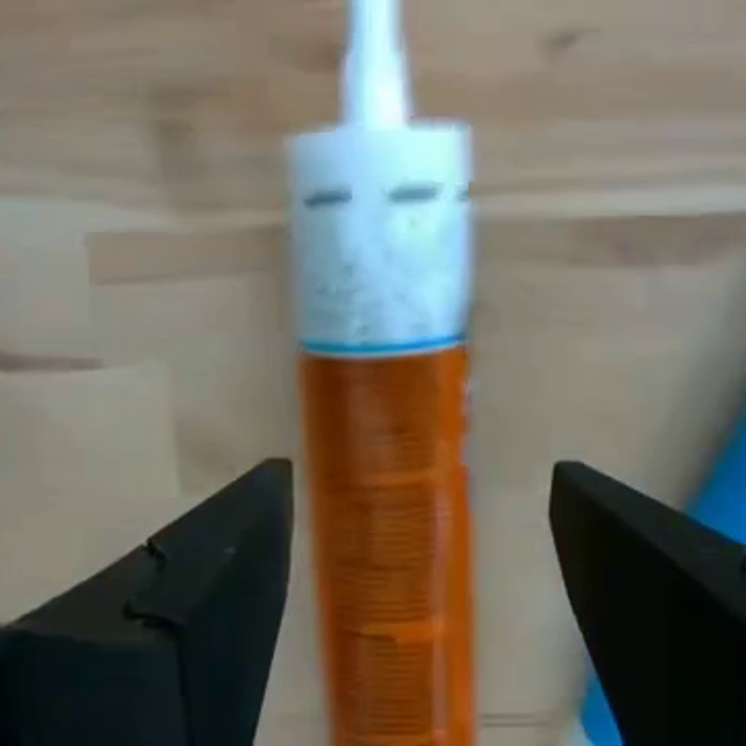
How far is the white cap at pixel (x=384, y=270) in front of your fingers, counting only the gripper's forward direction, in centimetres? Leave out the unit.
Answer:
6.3
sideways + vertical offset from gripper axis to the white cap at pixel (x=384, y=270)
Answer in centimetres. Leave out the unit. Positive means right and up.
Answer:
[-0.8, 2.5]
